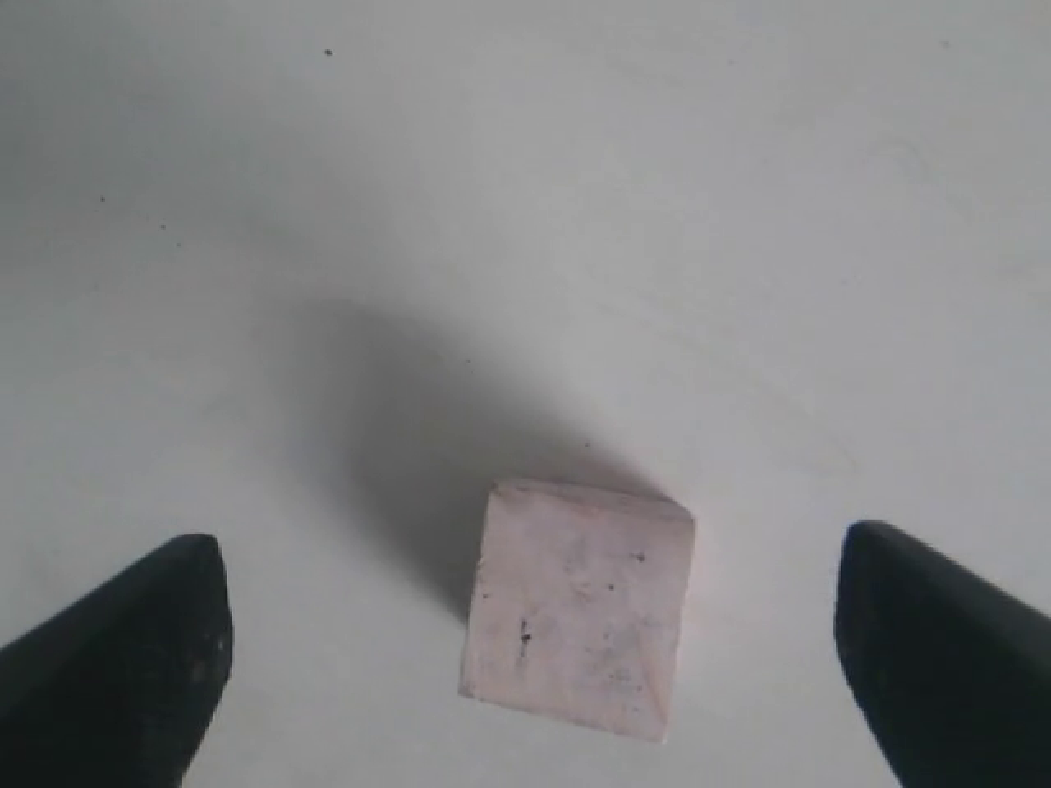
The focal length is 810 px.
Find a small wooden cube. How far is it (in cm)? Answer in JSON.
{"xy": [582, 578], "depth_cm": 15.4}
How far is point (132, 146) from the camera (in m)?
0.223
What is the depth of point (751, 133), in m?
0.200
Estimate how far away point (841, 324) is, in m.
0.192
